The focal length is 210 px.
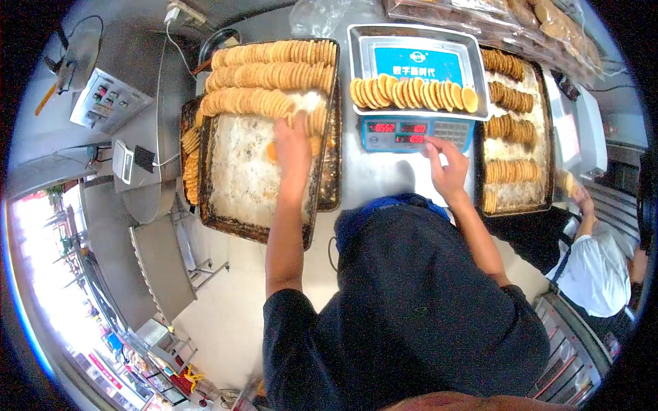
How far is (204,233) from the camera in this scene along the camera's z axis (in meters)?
1.794

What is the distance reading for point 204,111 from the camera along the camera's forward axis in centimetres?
51.9

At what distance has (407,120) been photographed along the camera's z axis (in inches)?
20.06

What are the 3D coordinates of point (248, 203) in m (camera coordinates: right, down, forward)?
(-0.258, 0.005, 0.629)

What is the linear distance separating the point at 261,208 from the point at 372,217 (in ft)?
1.120

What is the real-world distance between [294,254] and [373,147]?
0.363 meters

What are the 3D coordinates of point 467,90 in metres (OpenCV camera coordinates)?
(0.363, -0.296, 0.419)

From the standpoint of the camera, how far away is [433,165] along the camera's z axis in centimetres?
37.0

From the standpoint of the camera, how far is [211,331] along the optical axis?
2104mm

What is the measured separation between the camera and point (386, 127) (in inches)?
21.11

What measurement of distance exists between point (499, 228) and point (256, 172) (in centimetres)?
93.1

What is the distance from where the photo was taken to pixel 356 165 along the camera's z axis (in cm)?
65.6

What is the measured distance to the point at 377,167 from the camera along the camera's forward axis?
632 mm

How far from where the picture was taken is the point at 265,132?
1.878 ft

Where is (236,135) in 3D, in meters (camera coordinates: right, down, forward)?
(-0.295, -0.205, 0.588)

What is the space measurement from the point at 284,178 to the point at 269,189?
17.2 cm

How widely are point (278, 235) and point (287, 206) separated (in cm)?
6.7
